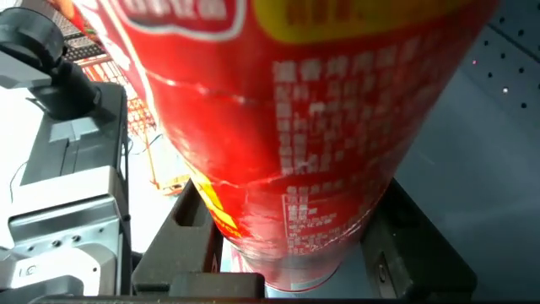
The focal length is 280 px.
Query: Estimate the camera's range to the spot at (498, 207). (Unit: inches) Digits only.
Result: 10.0
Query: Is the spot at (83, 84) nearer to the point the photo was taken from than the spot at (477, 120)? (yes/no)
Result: no
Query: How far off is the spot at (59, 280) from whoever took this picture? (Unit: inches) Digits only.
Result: 12.9
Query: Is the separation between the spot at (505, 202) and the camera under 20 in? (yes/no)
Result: yes
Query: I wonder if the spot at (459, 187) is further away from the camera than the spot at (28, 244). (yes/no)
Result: no
